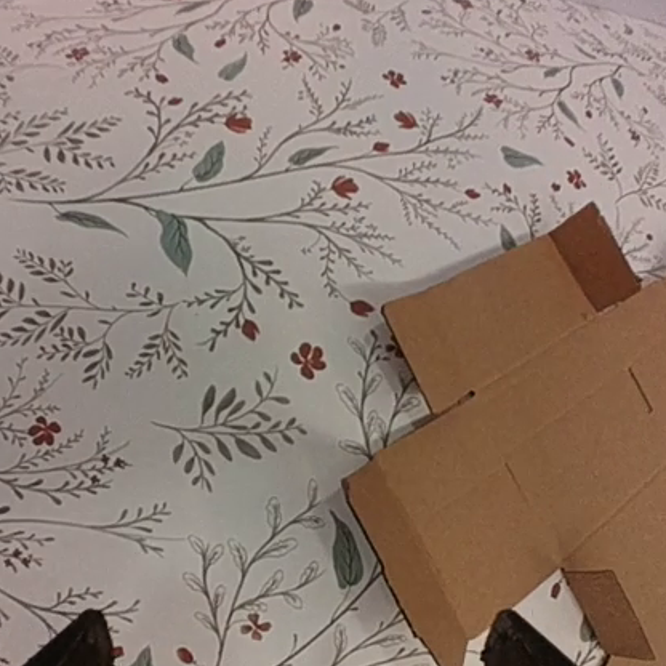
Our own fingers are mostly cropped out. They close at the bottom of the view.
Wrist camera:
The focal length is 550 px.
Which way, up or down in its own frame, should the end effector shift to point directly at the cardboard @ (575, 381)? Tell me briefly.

It's down in the gripper's frame.

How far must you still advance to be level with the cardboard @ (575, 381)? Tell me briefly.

That'd be 18.6 cm.

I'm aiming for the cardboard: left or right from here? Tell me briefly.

Easy: right.

